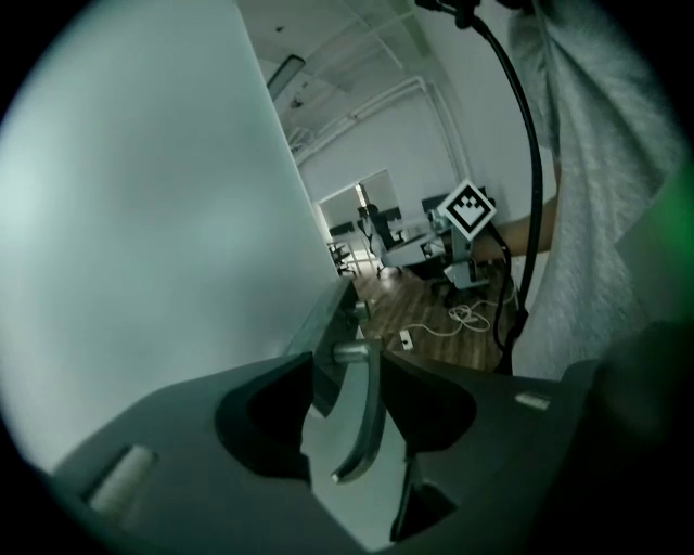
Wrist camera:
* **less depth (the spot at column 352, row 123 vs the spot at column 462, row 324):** the spot at column 462, row 324
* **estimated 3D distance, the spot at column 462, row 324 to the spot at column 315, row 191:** 3.8 m
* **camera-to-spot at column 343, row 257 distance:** 3.0 m
